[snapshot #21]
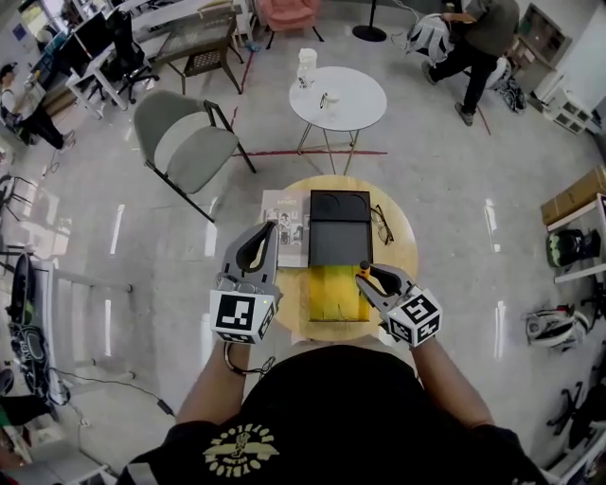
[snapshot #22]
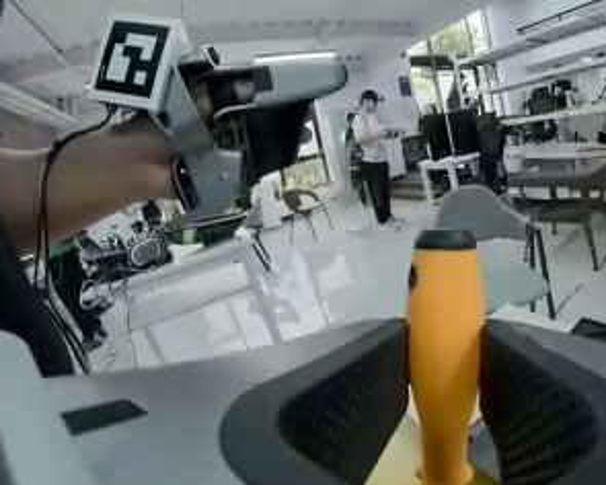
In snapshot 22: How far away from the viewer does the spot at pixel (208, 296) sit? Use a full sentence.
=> From the lens, the spot at pixel (208, 296) is about 170 cm away.
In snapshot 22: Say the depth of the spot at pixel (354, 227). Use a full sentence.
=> Along the camera's viewing axis, the spot at pixel (354, 227) is 451 cm out.
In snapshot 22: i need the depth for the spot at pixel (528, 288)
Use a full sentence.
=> Measured from the camera, the spot at pixel (528, 288) is 100 cm away.
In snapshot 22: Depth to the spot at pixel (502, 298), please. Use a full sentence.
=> The distance between the lens and the spot at pixel (502, 298) is 104 cm.
